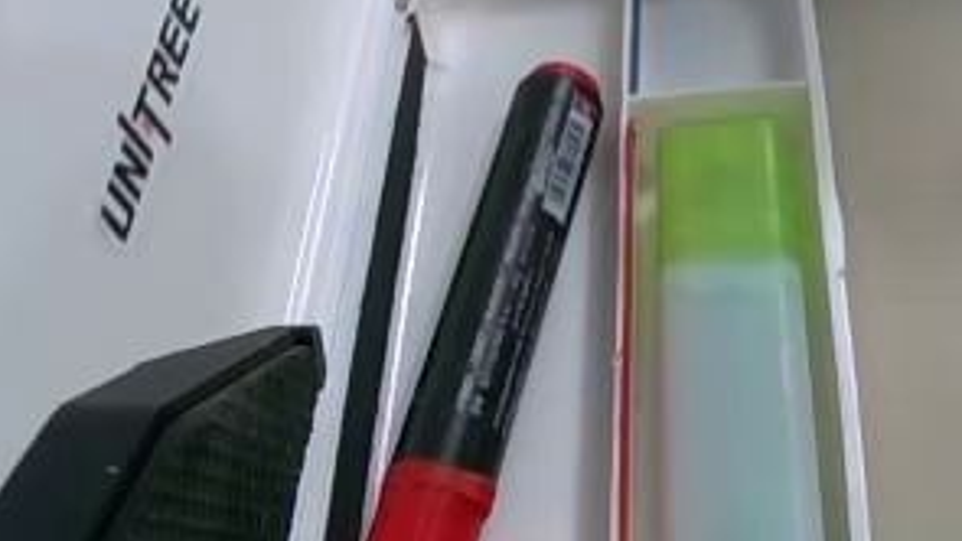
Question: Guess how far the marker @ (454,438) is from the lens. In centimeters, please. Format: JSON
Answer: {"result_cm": 20.8}

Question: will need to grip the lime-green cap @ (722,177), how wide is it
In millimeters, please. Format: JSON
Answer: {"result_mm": 24}

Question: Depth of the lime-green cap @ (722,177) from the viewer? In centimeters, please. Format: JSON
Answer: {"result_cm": 23.5}

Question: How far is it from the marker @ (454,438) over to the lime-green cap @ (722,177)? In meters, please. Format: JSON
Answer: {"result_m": 0.068}

